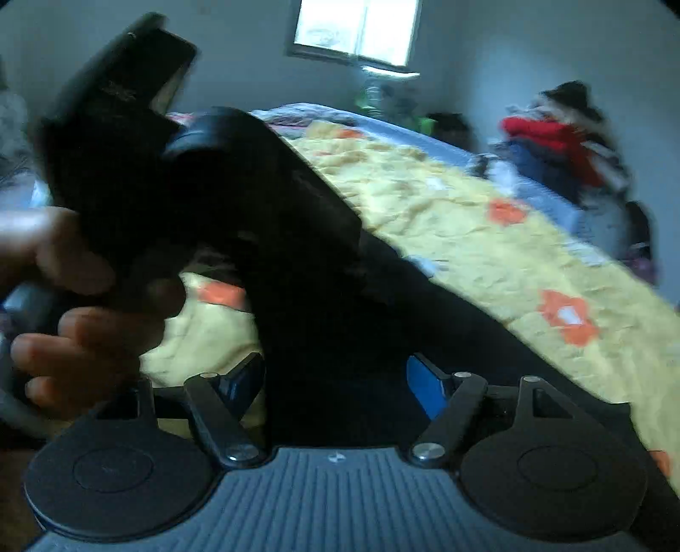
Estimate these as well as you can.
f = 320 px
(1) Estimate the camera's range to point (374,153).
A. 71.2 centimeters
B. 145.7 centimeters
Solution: A
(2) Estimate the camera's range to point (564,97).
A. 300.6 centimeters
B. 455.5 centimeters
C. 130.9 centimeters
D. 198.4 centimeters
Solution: C
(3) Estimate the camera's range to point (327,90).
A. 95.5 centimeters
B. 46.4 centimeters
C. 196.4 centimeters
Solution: C
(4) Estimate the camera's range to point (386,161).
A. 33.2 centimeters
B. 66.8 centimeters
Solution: B
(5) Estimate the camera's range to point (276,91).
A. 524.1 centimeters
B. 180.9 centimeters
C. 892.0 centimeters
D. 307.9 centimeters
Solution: B
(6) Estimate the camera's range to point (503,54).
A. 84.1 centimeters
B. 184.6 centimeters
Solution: B
